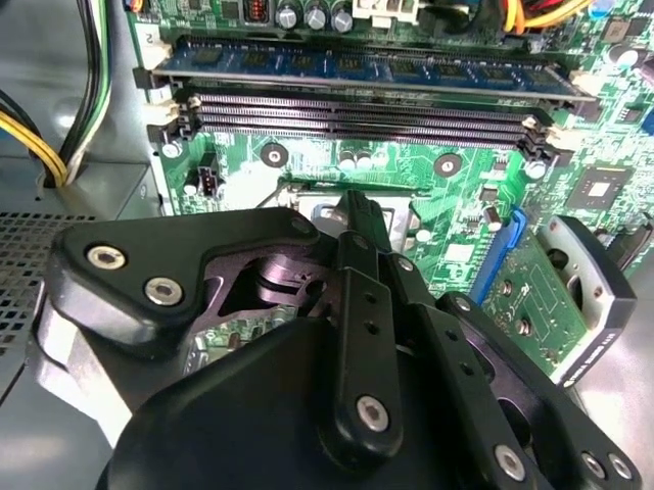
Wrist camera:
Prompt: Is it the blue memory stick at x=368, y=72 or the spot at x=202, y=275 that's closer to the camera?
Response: The spot at x=202, y=275, I think.

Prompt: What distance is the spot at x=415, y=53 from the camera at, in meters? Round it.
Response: Approximately 0.14 meters.

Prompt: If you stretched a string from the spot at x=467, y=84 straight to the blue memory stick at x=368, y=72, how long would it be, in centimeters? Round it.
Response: It comes to 3 centimeters.

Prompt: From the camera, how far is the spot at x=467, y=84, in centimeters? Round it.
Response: Roughly 12 centimeters.

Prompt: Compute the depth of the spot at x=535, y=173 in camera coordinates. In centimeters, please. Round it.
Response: 17 centimeters or so.

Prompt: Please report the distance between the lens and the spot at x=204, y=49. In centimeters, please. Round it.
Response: That's 13 centimeters.

